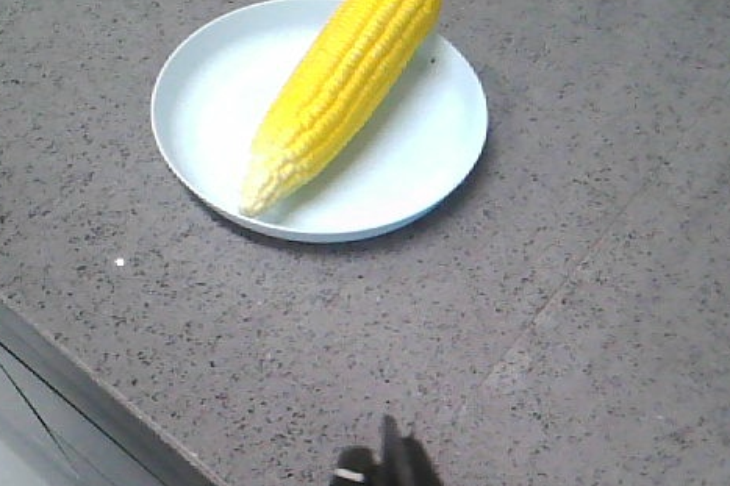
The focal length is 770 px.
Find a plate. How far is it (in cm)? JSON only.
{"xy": [419, 146], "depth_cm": 43.7}
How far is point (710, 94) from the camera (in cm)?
48.3
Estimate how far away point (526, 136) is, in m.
0.451
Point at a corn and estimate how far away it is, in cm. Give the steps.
Pixel: (347, 72)
Edges: (300, 64), (372, 114)
Size in the image = sqrt((372 - 300)**2 + (114 - 64)**2) = 88 px
Real size ~ 4.5 cm
Depth = focal length * real size / size in the image = 770 * 4.5 / 88 = 39.4 cm
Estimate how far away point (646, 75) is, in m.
0.488
